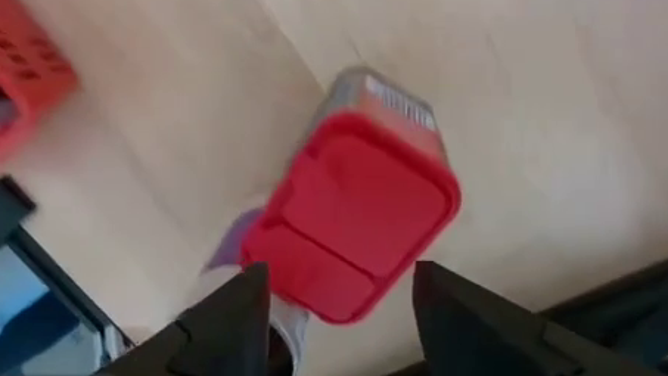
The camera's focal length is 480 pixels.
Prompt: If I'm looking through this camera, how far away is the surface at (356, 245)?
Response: Roughly 14.5 centimetres

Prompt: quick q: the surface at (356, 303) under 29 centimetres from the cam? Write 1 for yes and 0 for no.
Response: 1

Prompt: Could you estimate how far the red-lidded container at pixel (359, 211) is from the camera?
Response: Roughly 14.1 centimetres

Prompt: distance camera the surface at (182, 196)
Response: Roughly 23.8 centimetres

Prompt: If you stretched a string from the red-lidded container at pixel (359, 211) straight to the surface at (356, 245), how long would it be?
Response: Roughly 1.1 centimetres

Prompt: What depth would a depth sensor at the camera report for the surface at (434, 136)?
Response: Roughly 16.5 centimetres

